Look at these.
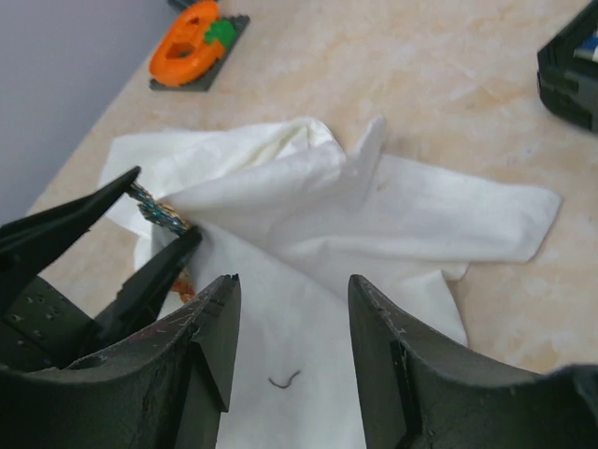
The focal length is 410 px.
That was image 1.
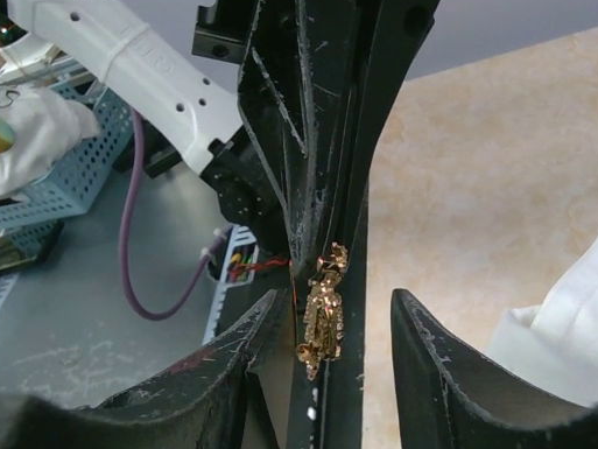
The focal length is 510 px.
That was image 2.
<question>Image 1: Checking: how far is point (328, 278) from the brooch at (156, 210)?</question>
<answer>14.7cm</answer>
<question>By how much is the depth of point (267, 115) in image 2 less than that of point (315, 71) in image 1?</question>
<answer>26.5cm</answer>
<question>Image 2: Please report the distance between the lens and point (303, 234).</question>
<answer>15.0cm</answer>
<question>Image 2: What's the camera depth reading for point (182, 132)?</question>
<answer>44.0cm</answer>
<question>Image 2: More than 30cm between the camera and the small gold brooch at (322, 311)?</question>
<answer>no</answer>
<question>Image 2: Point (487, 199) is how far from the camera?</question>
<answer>48.0cm</answer>
